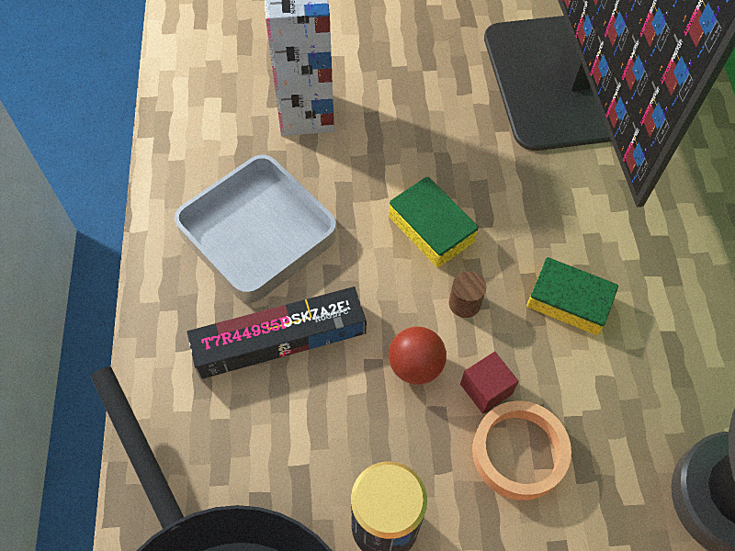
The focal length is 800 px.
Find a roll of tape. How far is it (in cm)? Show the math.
Location: (547, 425)
Edge pixels: (486, 415), (556, 485)
Apparent size = sqrt((556 - 486)**2 + (485 - 415)**2) = 99 px
True size ~ 9.6 cm
Distance = focal length * true size / apparent size = 800 * 9.6 / 99 = 77.6 cm
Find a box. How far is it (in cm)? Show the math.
Location: (277, 332)
Edge pixels: (192, 355), (362, 310)
Apparent size = sqrt((362 - 192)**2 + (355 - 310)**2) = 176 px
True size ~ 18.6 cm
Distance = focal length * true size / apparent size = 800 * 18.6 / 176 = 84.5 cm
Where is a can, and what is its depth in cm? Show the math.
Location: (387, 507)
Edge pixels: (351, 506), (426, 506)
Apparent size = 426 - 351 = 75 px
True size ~ 6.4 cm
Distance = focal length * true size / apparent size = 800 * 6.4 / 75 = 68.3 cm
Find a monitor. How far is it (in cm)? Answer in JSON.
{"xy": [626, 72], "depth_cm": 85.8}
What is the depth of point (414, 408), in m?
0.85
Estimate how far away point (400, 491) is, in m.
0.69
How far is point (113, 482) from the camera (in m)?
0.81
